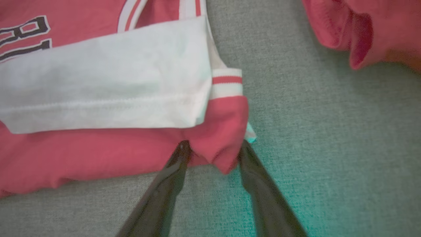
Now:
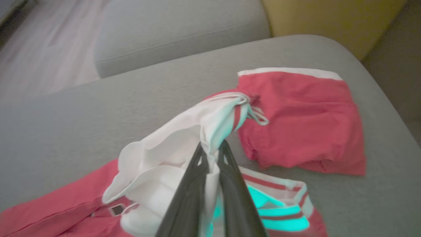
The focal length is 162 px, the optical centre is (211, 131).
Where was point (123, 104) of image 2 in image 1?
out of view
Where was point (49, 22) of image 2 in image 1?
out of view
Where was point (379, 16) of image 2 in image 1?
out of view
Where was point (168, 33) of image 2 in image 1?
out of view
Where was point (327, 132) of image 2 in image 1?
out of view
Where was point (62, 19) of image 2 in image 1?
out of view
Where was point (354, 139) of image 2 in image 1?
out of view
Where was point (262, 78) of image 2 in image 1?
out of view
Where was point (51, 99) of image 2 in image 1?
out of view
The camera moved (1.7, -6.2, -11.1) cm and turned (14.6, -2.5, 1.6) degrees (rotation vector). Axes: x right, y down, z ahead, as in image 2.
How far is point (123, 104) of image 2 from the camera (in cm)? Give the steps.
In image 1: out of view, so can't triangulate
Estimated depth ≈ 31.7 cm
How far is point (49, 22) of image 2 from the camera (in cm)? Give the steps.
In image 1: out of view, so can't triangulate
Estimated depth ≈ 168.9 cm
